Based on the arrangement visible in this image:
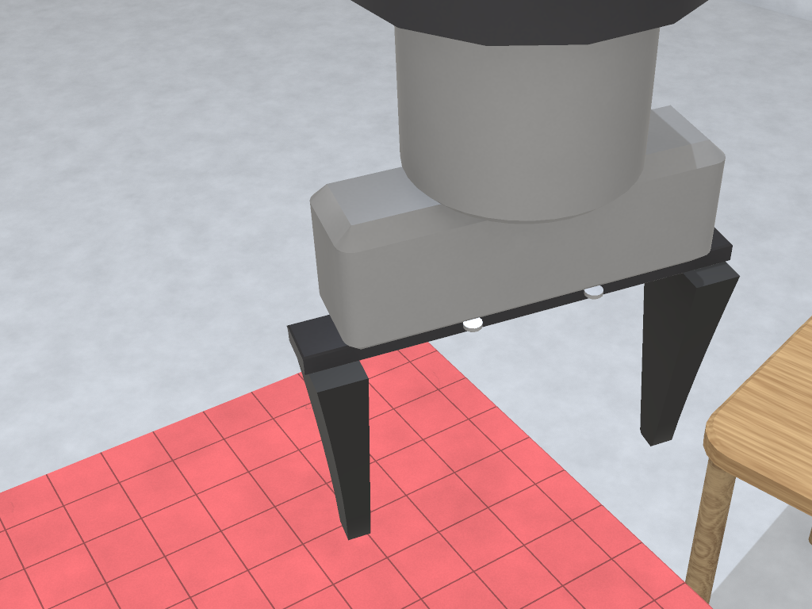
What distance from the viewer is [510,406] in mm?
1814

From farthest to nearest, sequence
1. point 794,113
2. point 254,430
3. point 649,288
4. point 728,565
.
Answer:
point 794,113 > point 728,565 > point 254,430 > point 649,288

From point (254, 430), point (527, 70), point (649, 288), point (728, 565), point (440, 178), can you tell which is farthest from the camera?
point (728, 565)

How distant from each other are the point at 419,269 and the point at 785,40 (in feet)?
9.42

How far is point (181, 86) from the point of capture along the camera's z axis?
274.4cm

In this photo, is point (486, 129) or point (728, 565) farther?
point (728, 565)

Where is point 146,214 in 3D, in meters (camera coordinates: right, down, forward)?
(-0.510, -0.177, 2.287)

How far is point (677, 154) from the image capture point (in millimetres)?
284

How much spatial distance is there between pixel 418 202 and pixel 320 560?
380mm

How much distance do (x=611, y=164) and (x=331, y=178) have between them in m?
2.15

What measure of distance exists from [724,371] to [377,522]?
4.427 ft

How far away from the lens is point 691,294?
1.031 ft

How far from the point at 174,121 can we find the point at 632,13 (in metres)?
2.48

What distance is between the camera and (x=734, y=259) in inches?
83.84

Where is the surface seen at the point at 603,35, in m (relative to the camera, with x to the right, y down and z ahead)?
(0.037, -0.050, 0.217)

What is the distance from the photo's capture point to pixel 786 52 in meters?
2.85

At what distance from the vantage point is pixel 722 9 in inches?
120.67

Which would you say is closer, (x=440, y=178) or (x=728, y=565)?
(x=440, y=178)

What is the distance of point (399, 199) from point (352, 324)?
3.2 centimetres

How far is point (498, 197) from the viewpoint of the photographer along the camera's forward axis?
25.5cm

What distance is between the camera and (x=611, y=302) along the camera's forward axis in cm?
202.9

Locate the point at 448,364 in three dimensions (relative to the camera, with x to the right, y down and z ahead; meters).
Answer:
(0.027, 0.038, 0.741)
